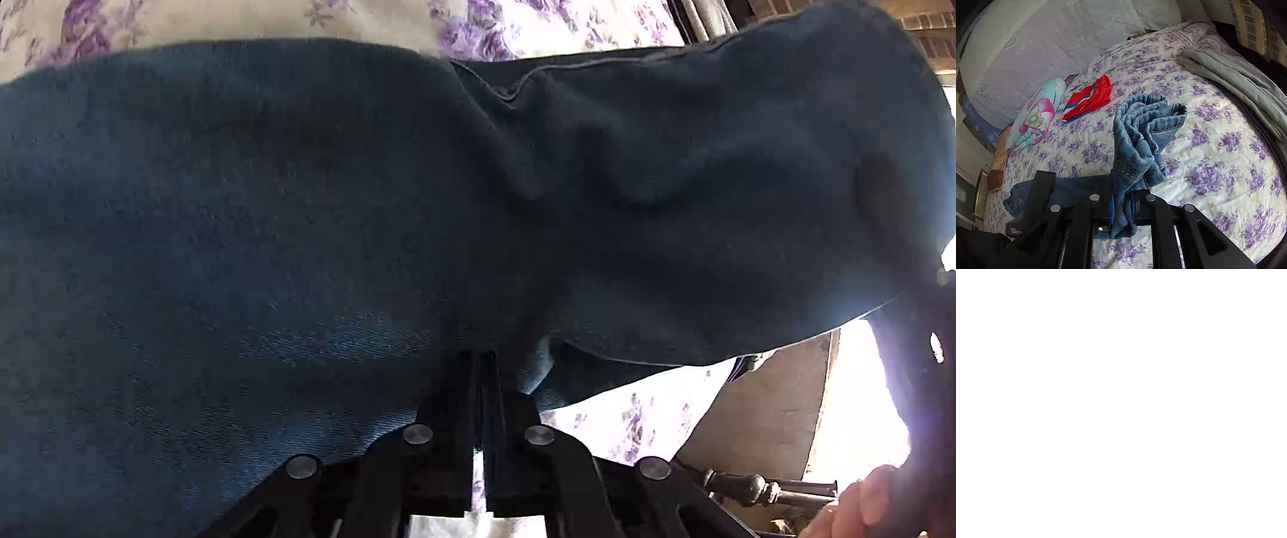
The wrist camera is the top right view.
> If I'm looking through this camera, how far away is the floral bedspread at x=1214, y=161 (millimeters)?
194 mm
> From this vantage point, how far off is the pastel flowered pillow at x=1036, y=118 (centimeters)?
47.3 cm
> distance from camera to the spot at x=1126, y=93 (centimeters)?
43.5 cm
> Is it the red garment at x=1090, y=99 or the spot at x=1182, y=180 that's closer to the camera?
the spot at x=1182, y=180
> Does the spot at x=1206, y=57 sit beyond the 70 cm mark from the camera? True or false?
false
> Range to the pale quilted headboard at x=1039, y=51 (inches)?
20.1 in
